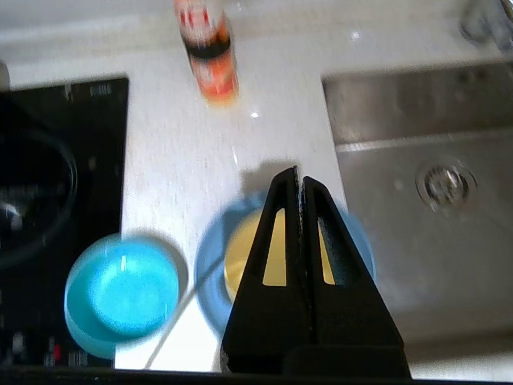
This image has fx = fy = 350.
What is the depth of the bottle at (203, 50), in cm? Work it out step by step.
Actual size ≈ 4.9 cm
Endpoints: (188, 55), (231, 44)
Apparent size = √((231 - 188)² + (55 - 44)²) = 44 px
Depth = focal length × actual size / apparent size = 350 × 4.9 / 44 = 39.0 cm
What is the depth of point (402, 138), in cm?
68.2
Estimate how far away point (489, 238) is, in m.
0.619
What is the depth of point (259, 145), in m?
0.452
